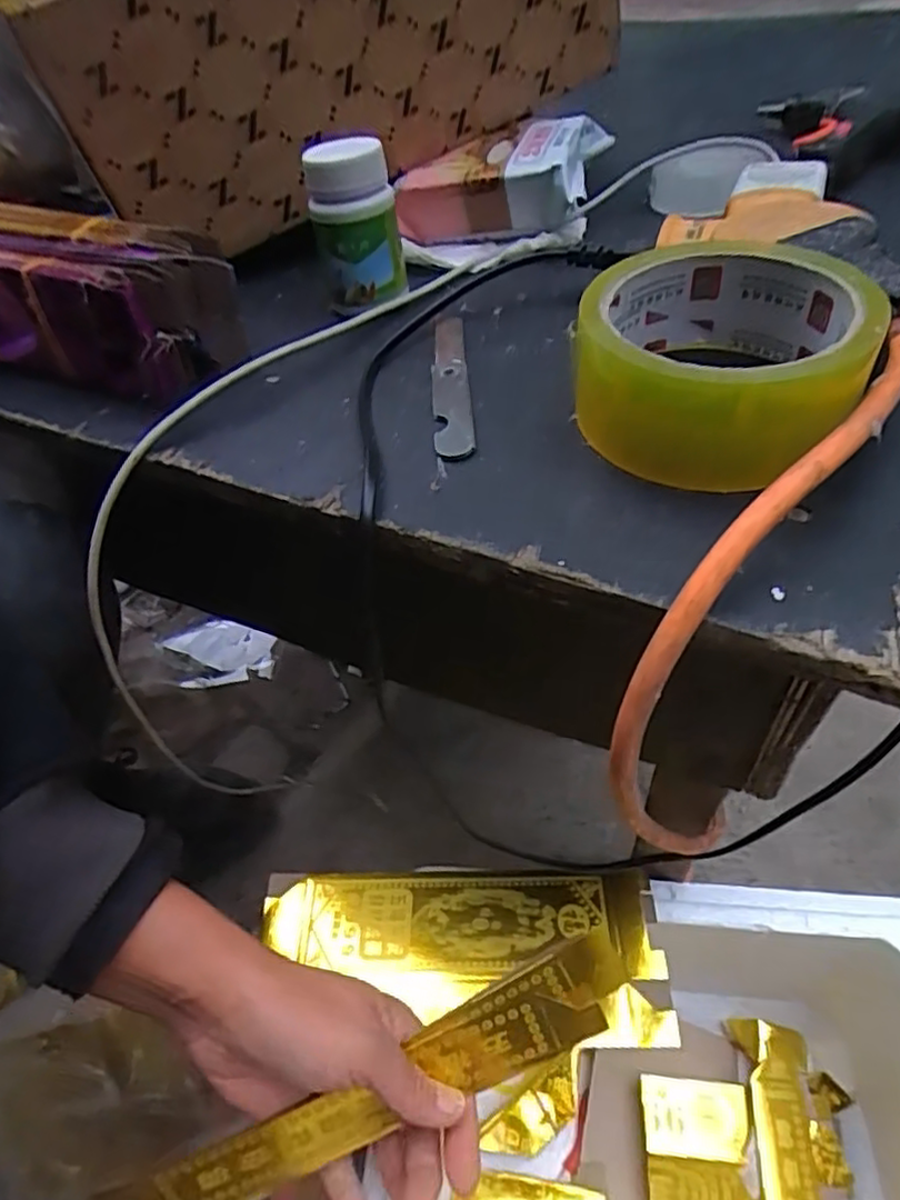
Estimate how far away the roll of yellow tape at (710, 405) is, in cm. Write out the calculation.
Edge pixels: (571, 339), (886, 339)
True size ≈ 10.5 cm
Size in pixels = 886 − 571 = 315 px
Focal length ≈ 690 px
Depth = focal length × true size / size in pixels = 690 × 10.5 / 315 = 23.0 cm
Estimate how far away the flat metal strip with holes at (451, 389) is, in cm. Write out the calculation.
Edge pixels: (443, 317), (456, 461)
True size ≈ 5.9 cm
Size in pixels = √((456 − 443)² + (461 − 317)²) = 145 px
Depth = focal length × true size / size in pixels = 690 × 5.9 / 145 = 28.1 cm
